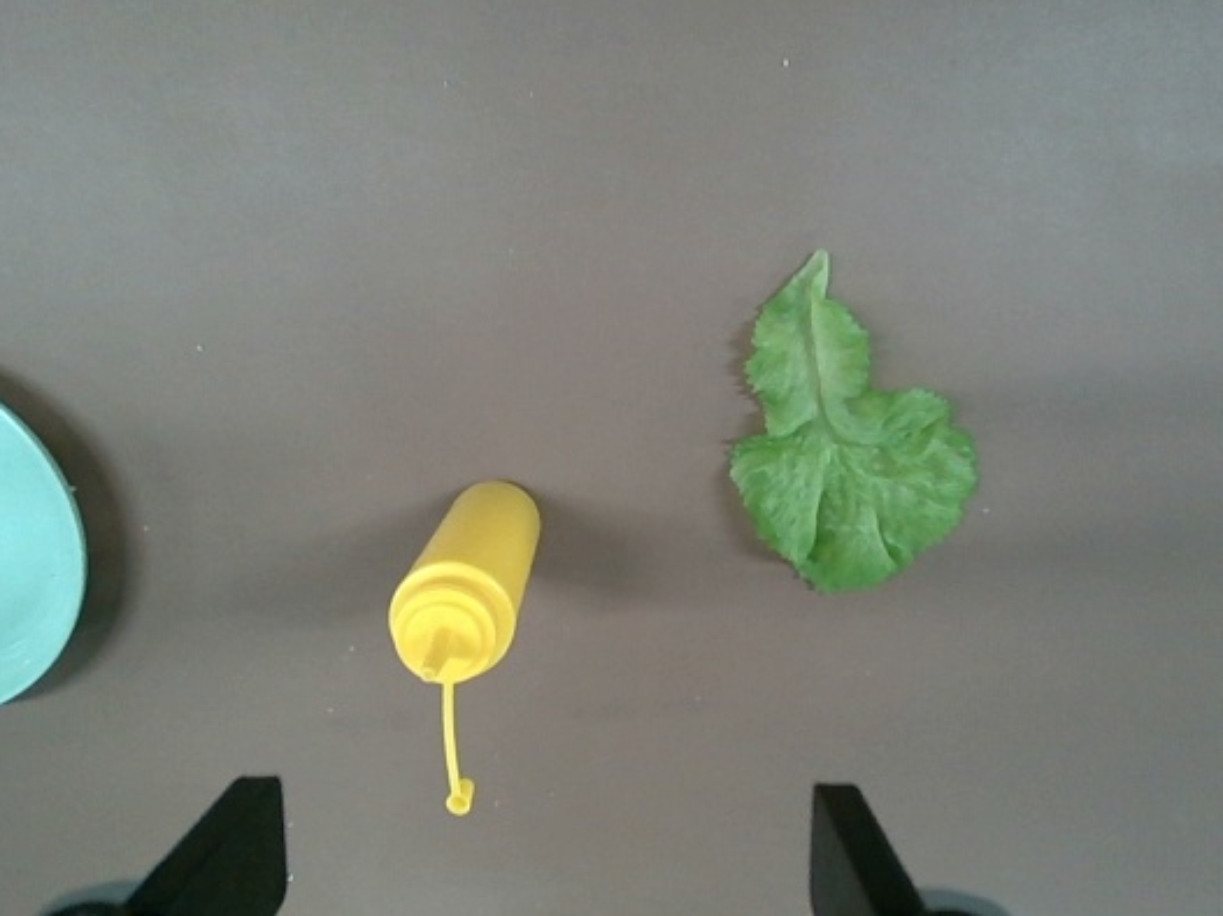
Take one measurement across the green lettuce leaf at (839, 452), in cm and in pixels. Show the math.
Physical size ~ 14.0 cm
Endpoints: (754, 348), (920, 551)
Size in pixels = sqrt((920 - 754)**2 + (551 - 348)**2) = 262 px
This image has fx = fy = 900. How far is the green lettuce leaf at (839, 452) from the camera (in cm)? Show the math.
Depth = focal length * physical size / size in pixels = 900 * 14.0 / 262 = 48.1 cm
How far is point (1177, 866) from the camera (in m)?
0.53
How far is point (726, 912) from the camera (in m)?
0.54
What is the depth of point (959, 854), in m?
0.53
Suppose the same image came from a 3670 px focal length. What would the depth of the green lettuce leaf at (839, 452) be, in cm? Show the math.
Depth = focal length * physical size / size in pixels = 3670 * 14.0 / 262 = 196.1 cm
